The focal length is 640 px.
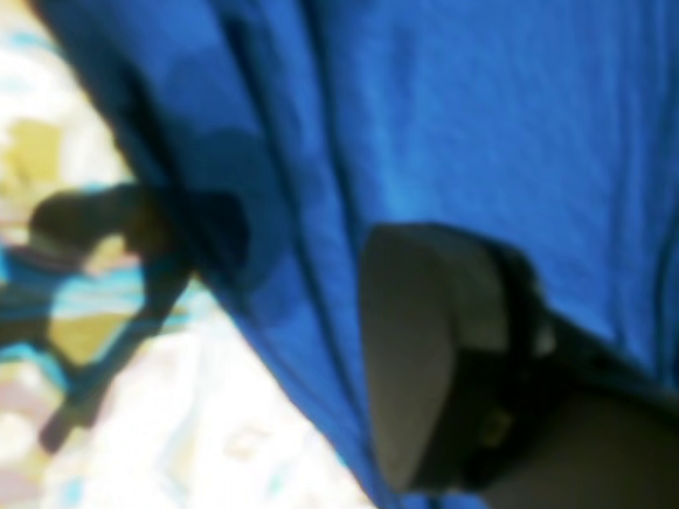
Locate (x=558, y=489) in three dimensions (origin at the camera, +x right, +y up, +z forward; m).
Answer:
(0.025, -0.027, 0.079)

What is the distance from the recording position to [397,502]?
0.232 m

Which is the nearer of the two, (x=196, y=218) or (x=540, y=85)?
(x=196, y=218)

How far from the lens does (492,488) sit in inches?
3.47

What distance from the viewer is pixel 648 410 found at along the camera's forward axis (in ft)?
0.225

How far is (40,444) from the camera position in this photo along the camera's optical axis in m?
0.122

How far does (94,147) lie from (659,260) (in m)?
0.481

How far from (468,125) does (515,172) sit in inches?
1.97

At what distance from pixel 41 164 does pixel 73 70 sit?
0.020 m

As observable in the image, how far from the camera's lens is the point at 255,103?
0.142 metres

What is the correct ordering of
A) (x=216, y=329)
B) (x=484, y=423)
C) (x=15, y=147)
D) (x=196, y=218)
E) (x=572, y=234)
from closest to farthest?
(x=484, y=423), (x=15, y=147), (x=196, y=218), (x=216, y=329), (x=572, y=234)

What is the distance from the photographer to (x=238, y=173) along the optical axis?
0.142m

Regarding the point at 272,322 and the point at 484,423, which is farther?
the point at 272,322

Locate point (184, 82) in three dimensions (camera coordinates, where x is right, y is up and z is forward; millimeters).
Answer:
(-30, 33, 122)

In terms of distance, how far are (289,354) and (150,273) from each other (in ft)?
0.165

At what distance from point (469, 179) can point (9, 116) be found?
0.650ft

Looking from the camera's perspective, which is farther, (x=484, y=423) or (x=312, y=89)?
(x=312, y=89)

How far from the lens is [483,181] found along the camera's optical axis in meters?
0.286

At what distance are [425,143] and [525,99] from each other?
84 mm

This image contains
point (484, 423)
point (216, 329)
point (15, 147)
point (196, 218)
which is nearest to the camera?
point (484, 423)

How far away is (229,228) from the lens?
0.147 metres

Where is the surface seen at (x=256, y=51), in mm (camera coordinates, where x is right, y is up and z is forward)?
(-19, 44, 140)

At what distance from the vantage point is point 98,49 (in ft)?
0.382
